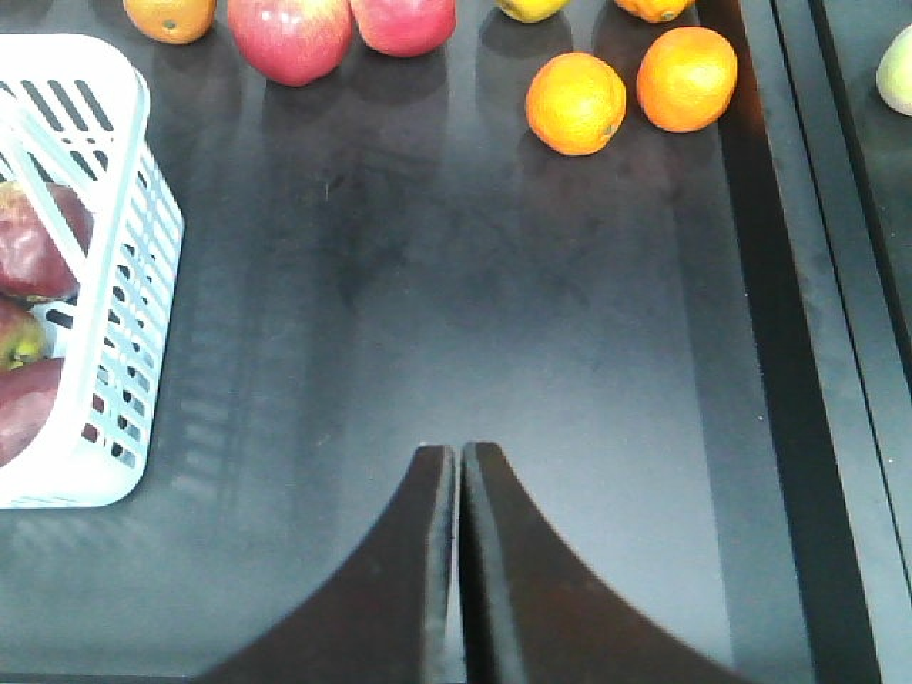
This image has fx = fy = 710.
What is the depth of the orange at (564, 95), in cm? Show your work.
Actual size ≈ 7.3 cm
Edges: (534, 75), (616, 130)
Apparent size = √((616 − 534)² + (130 − 75)²) = 99 px
Distance from the camera = focal length × actual size / apparent size = 710 × 7.3 / 99 = 52.4 cm
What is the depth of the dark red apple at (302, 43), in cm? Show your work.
Actual size ≈ 8.6 cm
Edges: (235, 43), (349, 43)
Apparent size = 349 − 235 = 114 px
Distance from the camera = focal length × actual size / apparent size = 710 × 8.6 / 114 = 53.6 cm
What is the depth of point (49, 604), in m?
0.43
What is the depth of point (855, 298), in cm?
44.0
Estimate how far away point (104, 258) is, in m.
0.36
